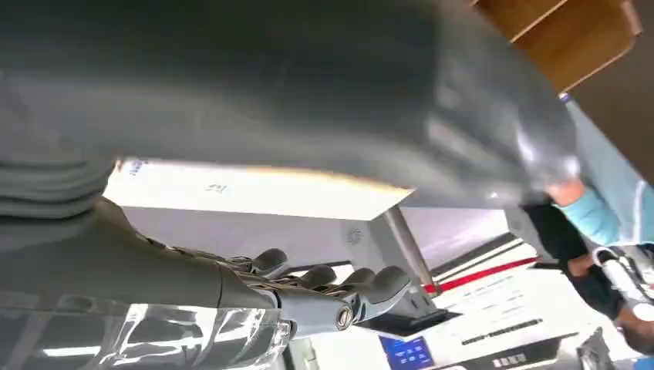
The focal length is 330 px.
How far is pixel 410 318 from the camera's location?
145.6cm

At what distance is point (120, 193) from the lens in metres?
0.38

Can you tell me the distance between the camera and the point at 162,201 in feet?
1.42

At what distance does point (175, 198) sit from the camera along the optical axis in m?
0.43

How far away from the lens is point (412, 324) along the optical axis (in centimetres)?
143.3

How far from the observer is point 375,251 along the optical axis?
63.32 inches

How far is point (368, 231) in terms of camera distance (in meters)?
1.64

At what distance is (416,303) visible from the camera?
149.7 centimetres
